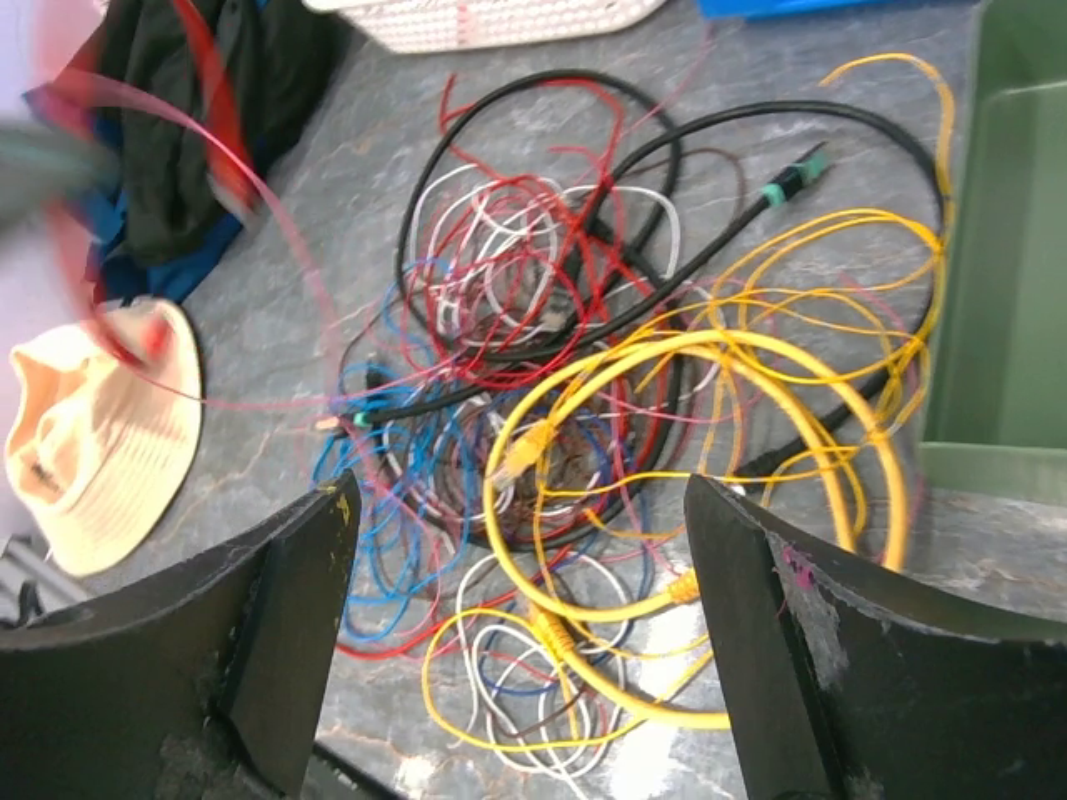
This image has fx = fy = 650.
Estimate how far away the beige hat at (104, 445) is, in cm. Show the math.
True size ≈ 19.2 cm
Edge pixels: (104, 350), (104, 570)
Apparent size = 570 − 350 = 220 px
Depth = focal length × true size / apparent size = 650 × 19.2 / 220 = 56.7 cm
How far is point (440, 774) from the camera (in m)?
0.340
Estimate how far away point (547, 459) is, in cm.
34.8
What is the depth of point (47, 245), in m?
0.667
